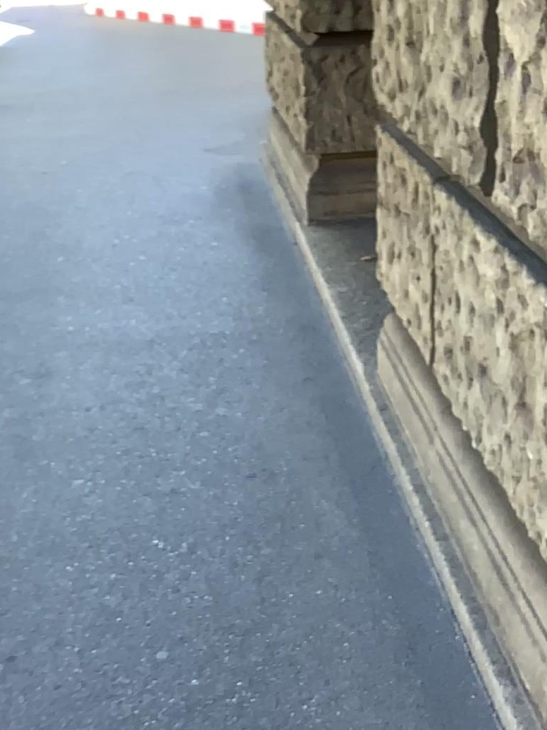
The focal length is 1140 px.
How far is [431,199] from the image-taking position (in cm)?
236

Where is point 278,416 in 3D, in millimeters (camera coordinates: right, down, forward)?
(15, 144, 3247)

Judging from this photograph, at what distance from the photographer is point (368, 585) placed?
2.43 metres

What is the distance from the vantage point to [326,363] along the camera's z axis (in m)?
3.59

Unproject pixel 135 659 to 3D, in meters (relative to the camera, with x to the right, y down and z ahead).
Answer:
(-0.27, 0.57, 2.28)

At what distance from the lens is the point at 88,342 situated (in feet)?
12.8

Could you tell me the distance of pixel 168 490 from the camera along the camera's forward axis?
290 cm

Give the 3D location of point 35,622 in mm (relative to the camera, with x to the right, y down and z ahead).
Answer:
(-491, 529, 2416)

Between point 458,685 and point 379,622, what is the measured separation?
25cm

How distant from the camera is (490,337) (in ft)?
6.61

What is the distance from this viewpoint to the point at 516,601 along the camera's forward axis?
2.02 metres

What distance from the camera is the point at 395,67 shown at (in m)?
2.59

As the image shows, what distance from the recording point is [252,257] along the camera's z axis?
466 cm
